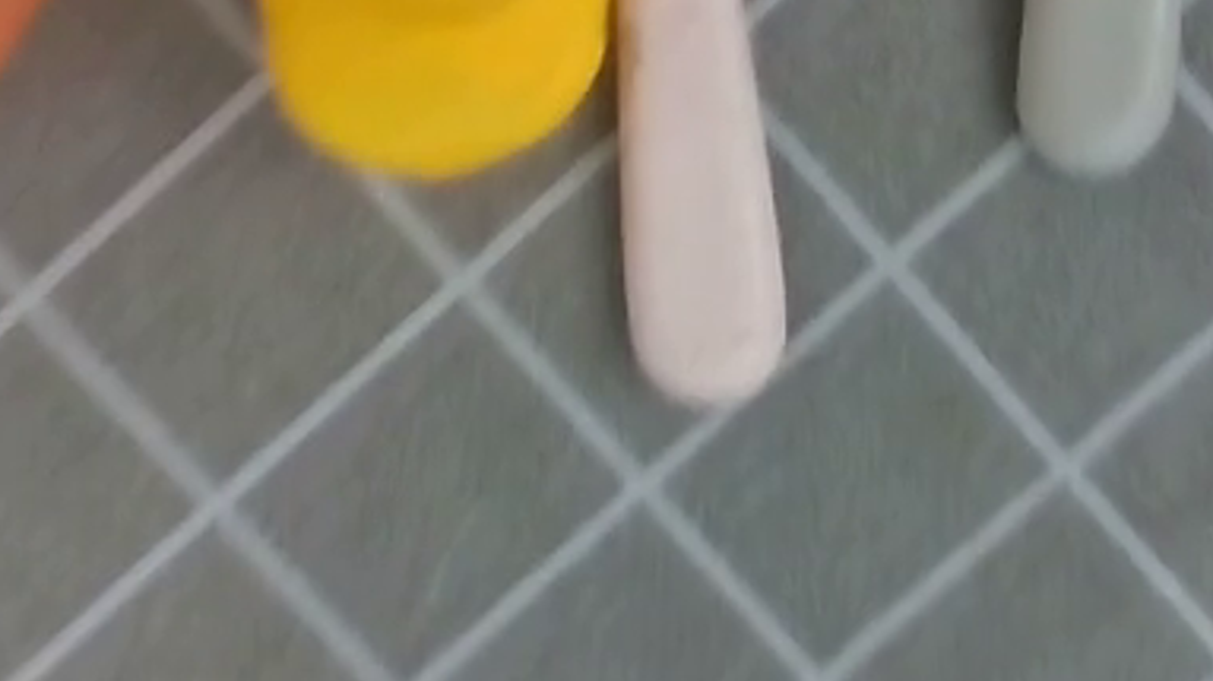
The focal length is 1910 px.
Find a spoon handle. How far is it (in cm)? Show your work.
Position in the image: (692, 90)
Opposite edges: (617, 76), (756, 67)
Size in the image = √((756 − 617)² + (76 − 67)²) = 139 px
True size ≈ 2.1 cm
Depth = focal length × true size ÷ size in the image = 1910 × 2.1 ÷ 139 = 28.9 cm
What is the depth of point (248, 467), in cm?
30.3
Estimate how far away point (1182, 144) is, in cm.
29.2
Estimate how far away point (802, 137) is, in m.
0.296
